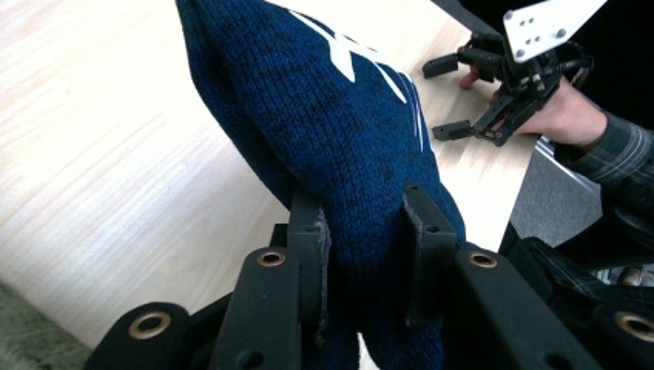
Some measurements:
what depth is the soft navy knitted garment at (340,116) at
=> 0.089 metres
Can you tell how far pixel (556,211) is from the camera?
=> 1.326 metres
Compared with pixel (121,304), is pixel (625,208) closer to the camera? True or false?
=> false
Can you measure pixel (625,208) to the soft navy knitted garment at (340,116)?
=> 0.509 metres
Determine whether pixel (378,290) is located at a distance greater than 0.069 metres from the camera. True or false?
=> true
